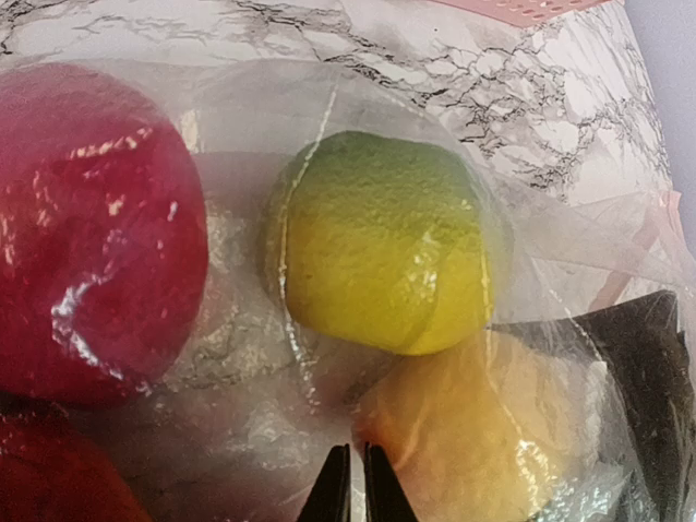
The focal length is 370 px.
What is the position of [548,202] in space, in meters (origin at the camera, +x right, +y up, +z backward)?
(0.132, 0.039, -0.217)

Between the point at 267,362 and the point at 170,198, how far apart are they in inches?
3.08

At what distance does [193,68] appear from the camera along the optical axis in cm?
11.5

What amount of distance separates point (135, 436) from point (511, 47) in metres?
0.299

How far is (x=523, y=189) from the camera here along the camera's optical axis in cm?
20.3

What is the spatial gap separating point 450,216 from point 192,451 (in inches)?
4.51

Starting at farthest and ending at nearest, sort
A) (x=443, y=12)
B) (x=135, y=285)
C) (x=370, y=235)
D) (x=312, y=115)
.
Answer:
(x=443, y=12), (x=312, y=115), (x=370, y=235), (x=135, y=285)

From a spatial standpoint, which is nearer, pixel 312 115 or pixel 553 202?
pixel 312 115

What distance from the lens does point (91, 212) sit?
0.169 ft

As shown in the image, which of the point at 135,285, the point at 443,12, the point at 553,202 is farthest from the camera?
the point at 553,202

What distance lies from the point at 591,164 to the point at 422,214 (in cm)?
26.5

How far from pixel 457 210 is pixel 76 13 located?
0.153 meters

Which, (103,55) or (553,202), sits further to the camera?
(553,202)

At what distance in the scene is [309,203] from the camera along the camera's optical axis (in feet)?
0.284

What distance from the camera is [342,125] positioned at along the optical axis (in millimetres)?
144

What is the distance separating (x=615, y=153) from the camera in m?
0.295

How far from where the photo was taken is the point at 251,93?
0.126 meters

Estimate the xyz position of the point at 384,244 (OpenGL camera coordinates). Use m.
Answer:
(0.008, 0.004, -0.084)

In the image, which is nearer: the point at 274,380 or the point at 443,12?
the point at 274,380

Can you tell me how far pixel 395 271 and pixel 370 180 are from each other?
23 millimetres

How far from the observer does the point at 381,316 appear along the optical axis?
87 mm

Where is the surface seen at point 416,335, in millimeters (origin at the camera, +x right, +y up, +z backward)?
(17, -19, -91)

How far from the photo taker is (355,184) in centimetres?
8.8
